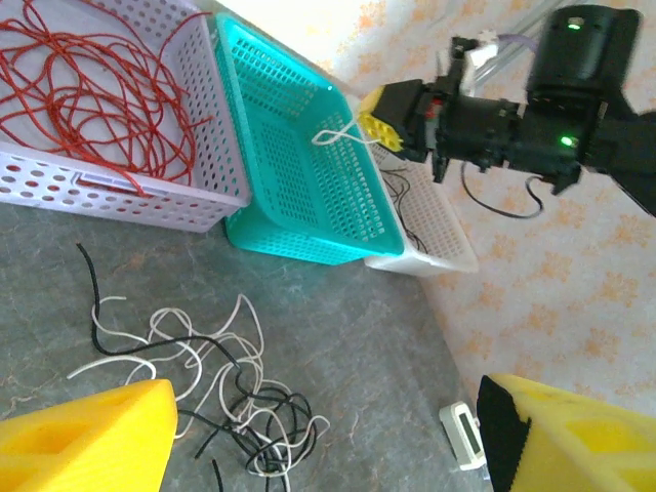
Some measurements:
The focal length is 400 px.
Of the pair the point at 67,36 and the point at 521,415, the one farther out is the point at 67,36.
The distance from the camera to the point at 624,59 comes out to 0.30 m.
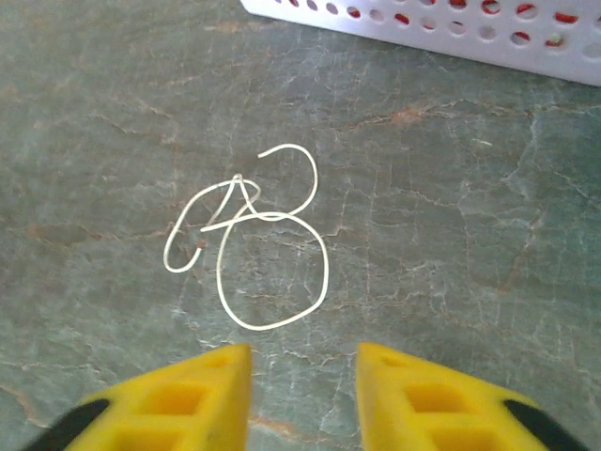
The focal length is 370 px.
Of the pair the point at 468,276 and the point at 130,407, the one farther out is the point at 468,276.
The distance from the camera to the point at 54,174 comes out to 0.28 m.
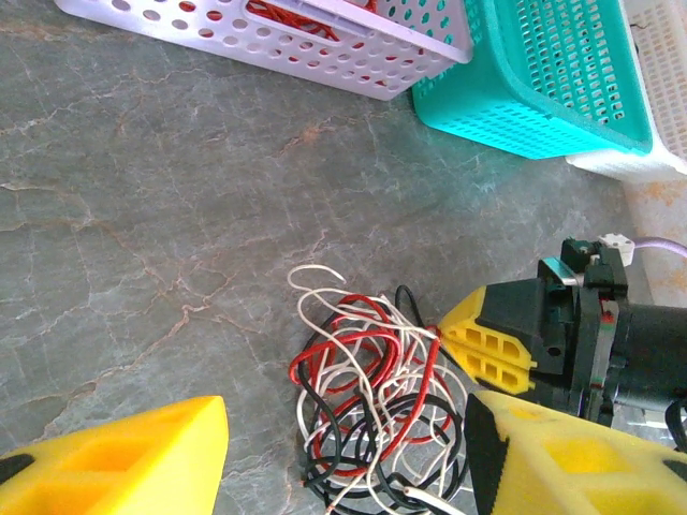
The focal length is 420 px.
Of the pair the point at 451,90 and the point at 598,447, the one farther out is the point at 451,90.
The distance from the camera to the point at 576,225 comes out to 0.51 m.
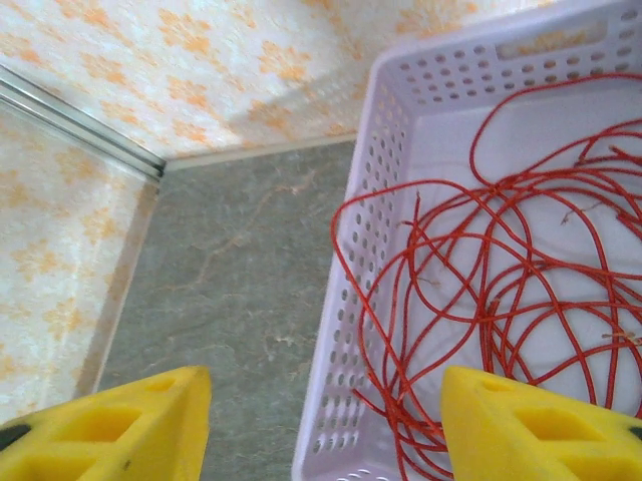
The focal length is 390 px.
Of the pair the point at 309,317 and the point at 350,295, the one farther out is the point at 309,317.
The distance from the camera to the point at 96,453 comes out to 0.06 m.
